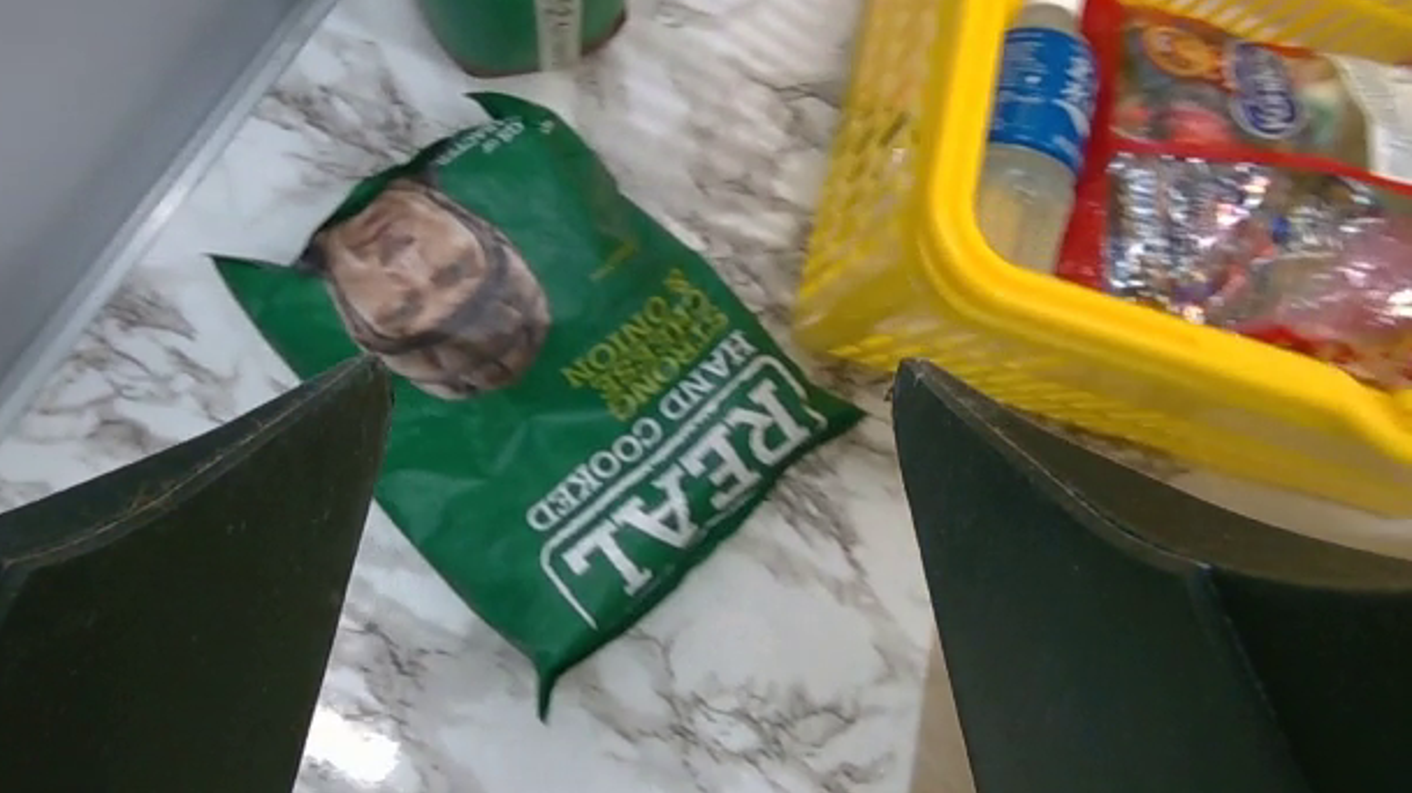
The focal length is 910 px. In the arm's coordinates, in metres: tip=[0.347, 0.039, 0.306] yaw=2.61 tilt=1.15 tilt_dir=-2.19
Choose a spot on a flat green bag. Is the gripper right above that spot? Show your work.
Flat green bag: at (557, 402)
Where the gripper would land: (544, 469)
Gap right in the picture ~ 0.004 m
Gap up in the picture ~ 0.029 m
Picture right, in the arm's axes = (cos(yaw), sin(yaw)) = (cos(2.61), sin(2.61)) = (-0.862, 0.507)
Picture up, in the arm's axes = (-sin(yaw), cos(yaw)) = (-0.507, -0.862)
Move = gap right * picture right + gap up * picture up = 0.004 * (-0.862, 0.507) + 0.029 * (-0.507, -0.862) = (-0.018, -0.023) m
New position = tip + move = (0.347, 0.039) + (-0.018, -0.023) = (0.329, 0.016) m
Distance to move = sqrt((-0.018)**2 + (-0.023)**2) = 0.029 m
Lined up (within 0.02 m)? 0.029 >= 0.02, so no
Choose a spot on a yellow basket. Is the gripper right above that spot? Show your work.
Yellow basket: at (949, 52)
Where the gripper would land: (544, 469)
Gap right in the picture ~ 0.090 m
Gap up in the picture ~ 0.098 m
Picture right, in the arm's axes = (cos(yaw), sin(yaw)) = (cos(2.61), sin(2.61)) = (-0.862, 0.507)
Picture up, in the arm's axes = (-sin(yaw), cos(yaw)) = (-0.507, -0.862)
Move = gap right * picture right + gap up * picture up = 0.090 * (-0.862, 0.507) + 0.098 * (-0.507, -0.862) = (-0.127, -0.039) m
New position = tip + move = (0.347, 0.039) + (-0.127, -0.039) = (0.220, 0.000) m
Distance to move = sqrt((-0.127)**2 + (-0.039)**2) = 0.133 m
Lined up (within 0.02 m)? 0.133 >= 0.02, so no
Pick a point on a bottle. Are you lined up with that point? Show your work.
Bottle: at (1039, 110)
Where the gripper would land: (544, 469)
Gap right in the picture ~ 0.226 m
Gap up in the picture ~ 0.169 m
Picture right, in the arm's axes = (cos(yaw), sin(yaw)) = (cos(2.61), sin(2.61)) = (-0.862, 0.507)
Picture up, in the arm's axes = (-sin(yaw), cos(yaw)) = (-0.507, -0.862)
Move = gap right * picture right + gap up * picture up = 0.226 * (-0.862, 0.507) + 0.169 * (-0.507, -0.862) = (-0.280, -0.031) m
New position = tip + move = (0.347, 0.039) + (-0.280, -0.031) = (0.067, 0.008) m
Distance to move = sqrt((-0.280)**2 + (-0.031)**2) = 0.282 m
Lined up (within 0.02 m)? 0.282 >= 0.02, so no
